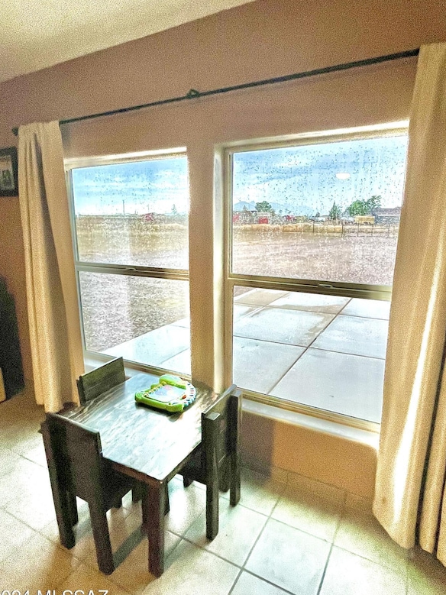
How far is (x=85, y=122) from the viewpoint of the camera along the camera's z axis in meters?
2.13

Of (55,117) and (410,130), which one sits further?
(55,117)

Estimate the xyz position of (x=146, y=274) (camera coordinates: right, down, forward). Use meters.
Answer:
(-0.52, -0.15, 2.31)

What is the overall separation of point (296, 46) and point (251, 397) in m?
1.82

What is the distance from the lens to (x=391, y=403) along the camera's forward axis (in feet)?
4.96

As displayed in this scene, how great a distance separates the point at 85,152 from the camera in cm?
219

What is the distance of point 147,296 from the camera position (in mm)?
2517

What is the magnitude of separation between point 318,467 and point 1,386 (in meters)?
2.43

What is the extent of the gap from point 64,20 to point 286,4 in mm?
1122

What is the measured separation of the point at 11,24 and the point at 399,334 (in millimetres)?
2441

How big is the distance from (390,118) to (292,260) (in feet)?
2.49

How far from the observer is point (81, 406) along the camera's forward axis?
1713 millimetres

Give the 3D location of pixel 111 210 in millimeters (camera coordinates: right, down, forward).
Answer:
(-791, -619, 2455)

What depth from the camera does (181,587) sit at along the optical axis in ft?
4.47

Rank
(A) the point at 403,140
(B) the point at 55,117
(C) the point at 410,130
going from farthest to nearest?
(B) the point at 55,117
(A) the point at 403,140
(C) the point at 410,130

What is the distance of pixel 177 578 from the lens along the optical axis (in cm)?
140

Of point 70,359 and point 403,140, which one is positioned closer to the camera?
point 403,140

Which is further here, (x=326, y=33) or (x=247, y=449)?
(x=247, y=449)

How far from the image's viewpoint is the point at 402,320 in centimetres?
144

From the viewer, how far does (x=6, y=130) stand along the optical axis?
97.7 inches

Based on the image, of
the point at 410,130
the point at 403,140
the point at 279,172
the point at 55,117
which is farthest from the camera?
the point at 55,117

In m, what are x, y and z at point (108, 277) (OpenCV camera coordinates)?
(-0.86, -0.15, 2.59)

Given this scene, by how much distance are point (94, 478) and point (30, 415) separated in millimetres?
1573
